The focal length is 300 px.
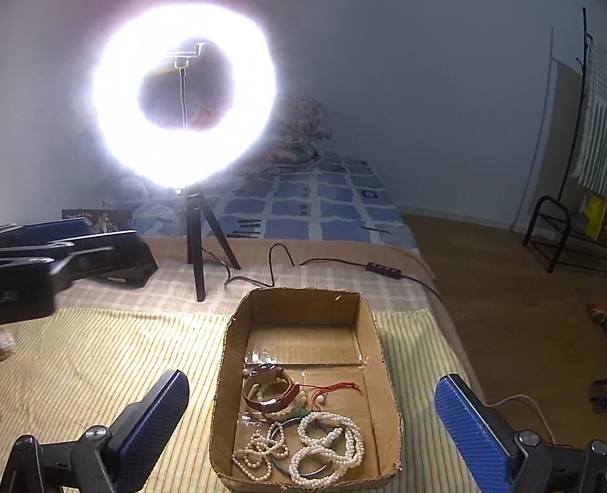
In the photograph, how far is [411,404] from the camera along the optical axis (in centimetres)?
31.2

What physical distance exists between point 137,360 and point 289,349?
0.224m

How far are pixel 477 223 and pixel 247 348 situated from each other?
1956mm

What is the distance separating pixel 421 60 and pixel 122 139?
1.638 m

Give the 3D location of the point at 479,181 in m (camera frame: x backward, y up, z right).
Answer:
(-1.681, 0.460, 1.141)

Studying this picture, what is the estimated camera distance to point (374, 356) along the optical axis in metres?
0.331

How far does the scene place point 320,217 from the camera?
855 mm

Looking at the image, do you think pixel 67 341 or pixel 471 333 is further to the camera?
pixel 471 333

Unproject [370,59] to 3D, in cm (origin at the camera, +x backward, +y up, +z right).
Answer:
(-140.4, 106.5, 36.1)

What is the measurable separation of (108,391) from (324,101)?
1.649m

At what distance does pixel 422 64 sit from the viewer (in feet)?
4.536

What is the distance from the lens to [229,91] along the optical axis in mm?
373

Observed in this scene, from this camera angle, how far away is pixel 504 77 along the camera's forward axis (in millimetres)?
1316

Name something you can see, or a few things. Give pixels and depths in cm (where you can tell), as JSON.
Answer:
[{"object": "ring light", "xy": [184, 94]}, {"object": "cardboard box", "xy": [307, 316], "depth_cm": 42.8}]

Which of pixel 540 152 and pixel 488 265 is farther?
pixel 540 152

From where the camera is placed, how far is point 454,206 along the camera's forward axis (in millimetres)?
1789

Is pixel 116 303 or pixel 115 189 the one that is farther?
pixel 115 189

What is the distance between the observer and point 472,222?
1822 mm
